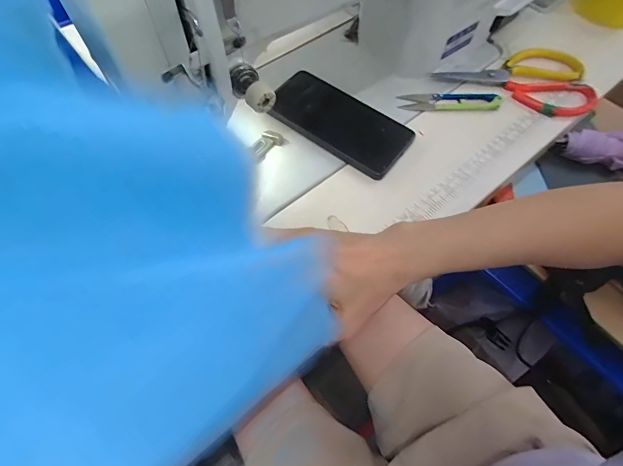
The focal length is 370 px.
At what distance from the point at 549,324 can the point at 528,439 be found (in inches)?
9.41

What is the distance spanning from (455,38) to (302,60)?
215mm

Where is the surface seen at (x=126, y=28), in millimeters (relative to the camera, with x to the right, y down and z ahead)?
(-104, -116, 210)

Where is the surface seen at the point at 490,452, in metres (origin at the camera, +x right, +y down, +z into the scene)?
(0.201, 0.246, 0.415)

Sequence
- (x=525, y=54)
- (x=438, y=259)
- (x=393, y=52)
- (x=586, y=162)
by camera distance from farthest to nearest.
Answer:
(x=586, y=162)
(x=525, y=54)
(x=393, y=52)
(x=438, y=259)

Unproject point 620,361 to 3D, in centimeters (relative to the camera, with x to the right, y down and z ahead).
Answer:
(45.5, 18.9, 54.6)

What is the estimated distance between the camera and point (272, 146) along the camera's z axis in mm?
401

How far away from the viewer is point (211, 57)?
0.21 meters

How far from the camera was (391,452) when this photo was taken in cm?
46.6

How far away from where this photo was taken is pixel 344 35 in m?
0.48

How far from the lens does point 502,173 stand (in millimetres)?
405

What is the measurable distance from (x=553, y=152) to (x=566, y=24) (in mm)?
208

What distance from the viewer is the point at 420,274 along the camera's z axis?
0.28m

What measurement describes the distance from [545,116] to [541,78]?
7.6 cm

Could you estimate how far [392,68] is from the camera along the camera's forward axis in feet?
1.46

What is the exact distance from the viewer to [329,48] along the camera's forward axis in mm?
508

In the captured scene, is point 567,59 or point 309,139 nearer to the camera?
point 309,139

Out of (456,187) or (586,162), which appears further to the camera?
(586,162)

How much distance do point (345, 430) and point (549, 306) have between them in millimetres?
372

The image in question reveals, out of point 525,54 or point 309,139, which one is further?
point 525,54

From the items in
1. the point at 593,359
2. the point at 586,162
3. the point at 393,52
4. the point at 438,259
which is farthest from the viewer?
the point at 586,162

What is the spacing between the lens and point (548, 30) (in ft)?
1.98

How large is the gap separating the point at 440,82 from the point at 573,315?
404 mm
